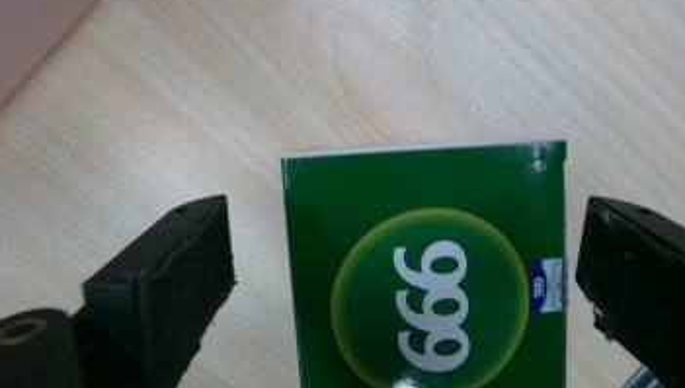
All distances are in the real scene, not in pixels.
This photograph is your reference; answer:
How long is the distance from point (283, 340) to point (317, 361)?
8.4 cm

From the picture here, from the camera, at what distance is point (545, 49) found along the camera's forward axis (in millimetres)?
178

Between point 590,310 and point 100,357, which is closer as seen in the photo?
point 100,357

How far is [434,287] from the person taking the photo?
0.110 metres

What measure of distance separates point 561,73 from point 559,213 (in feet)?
0.327

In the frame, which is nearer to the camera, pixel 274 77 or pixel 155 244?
pixel 155 244

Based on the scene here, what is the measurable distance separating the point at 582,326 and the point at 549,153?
0.128 metres

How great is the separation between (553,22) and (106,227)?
0.689ft

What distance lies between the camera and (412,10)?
0.175m

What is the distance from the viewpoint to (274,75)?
17.8cm

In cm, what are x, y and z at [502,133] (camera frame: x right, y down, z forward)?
(7.0, -2.7, 18.2)

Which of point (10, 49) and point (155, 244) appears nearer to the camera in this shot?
point (155, 244)

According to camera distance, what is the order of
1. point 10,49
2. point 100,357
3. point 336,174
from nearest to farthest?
point 100,357 → point 336,174 → point 10,49

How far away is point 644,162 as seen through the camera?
18.4 cm

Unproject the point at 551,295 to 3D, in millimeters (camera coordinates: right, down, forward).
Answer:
(56, 27, 111)

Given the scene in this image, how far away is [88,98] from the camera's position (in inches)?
6.98

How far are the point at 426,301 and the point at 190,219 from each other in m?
0.062

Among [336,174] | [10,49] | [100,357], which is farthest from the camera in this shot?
[10,49]

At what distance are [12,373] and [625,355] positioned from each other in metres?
0.233

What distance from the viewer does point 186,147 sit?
0.592 ft

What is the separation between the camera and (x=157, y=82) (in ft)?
0.581

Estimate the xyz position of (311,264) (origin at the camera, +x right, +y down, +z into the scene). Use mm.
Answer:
(-8, 18, 109)

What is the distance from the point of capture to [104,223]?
184 mm
